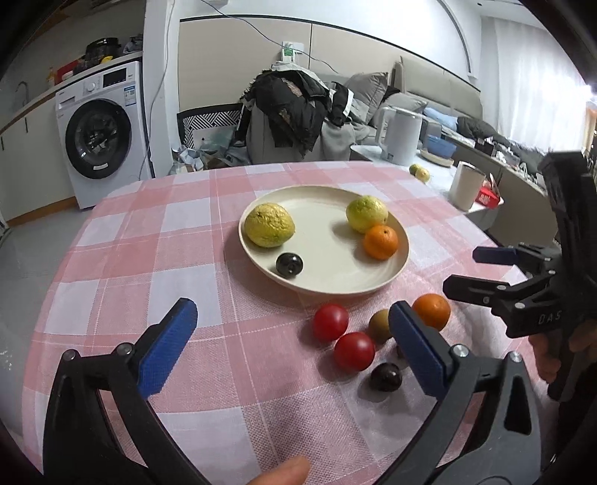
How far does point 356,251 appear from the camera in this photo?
1.008ft

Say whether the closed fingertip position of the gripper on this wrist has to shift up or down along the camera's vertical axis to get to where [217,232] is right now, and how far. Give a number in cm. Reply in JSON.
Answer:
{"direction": "up", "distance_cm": 3.7}

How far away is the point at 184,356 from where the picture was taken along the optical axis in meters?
0.179

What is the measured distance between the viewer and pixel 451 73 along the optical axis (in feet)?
6.447

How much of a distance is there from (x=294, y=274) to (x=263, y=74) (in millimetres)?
1391

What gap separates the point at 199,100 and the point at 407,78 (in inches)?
84.25

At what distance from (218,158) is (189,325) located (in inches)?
65.94

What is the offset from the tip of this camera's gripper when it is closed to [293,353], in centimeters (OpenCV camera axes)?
(0.2, 7.7, 6.5)

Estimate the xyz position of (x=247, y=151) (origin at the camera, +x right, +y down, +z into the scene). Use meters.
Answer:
(-0.327, -0.613, 1.607)

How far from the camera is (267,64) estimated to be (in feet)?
5.129

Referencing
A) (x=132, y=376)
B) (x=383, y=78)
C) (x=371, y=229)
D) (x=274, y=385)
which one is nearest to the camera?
(x=132, y=376)

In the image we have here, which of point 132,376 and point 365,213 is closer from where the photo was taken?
point 132,376

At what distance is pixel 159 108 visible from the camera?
3.805ft

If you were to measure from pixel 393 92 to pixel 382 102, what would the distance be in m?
0.247

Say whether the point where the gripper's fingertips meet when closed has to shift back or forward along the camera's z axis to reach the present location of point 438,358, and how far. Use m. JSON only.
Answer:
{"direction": "back", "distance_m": 0.069}

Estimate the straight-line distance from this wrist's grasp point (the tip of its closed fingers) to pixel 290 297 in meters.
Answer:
0.124

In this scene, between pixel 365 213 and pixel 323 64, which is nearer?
pixel 365 213

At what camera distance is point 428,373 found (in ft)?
0.210

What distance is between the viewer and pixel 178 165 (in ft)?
4.654

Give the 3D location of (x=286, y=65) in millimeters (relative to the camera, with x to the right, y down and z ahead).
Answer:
(-40, -1105, 1203)

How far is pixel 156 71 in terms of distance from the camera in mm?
989

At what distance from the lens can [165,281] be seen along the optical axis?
0.819 feet

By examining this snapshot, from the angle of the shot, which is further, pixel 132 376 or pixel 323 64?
pixel 323 64

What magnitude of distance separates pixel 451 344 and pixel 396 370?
9.6cm

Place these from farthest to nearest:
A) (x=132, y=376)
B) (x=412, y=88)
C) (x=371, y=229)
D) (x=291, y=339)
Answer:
(x=412, y=88)
(x=371, y=229)
(x=291, y=339)
(x=132, y=376)

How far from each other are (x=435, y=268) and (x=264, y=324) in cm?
25.4

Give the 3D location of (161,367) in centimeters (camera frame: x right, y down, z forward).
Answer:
(-5.1, 5.2, 6.8)
